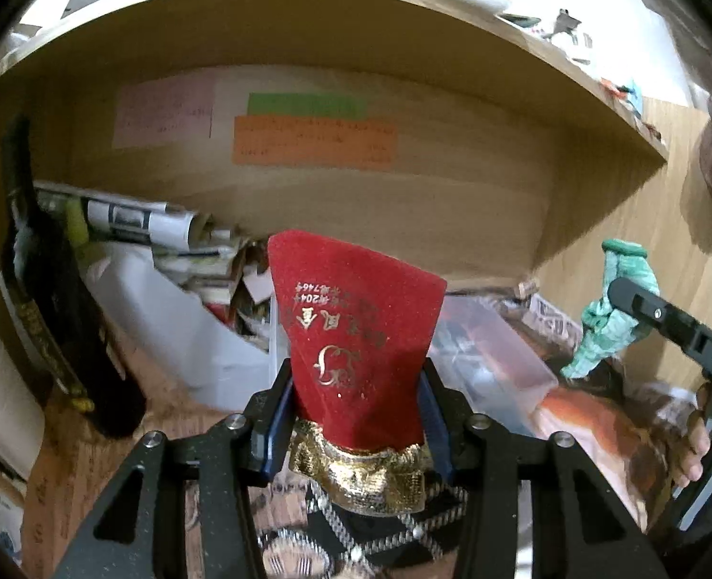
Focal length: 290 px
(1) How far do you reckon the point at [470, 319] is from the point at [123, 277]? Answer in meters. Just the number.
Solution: 0.399
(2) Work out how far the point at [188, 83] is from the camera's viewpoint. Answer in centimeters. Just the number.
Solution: 24.1
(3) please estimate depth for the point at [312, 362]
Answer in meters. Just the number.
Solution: 0.088
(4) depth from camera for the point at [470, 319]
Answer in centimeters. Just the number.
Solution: 36.8
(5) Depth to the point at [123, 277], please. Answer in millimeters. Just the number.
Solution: 199
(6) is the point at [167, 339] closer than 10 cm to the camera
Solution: no
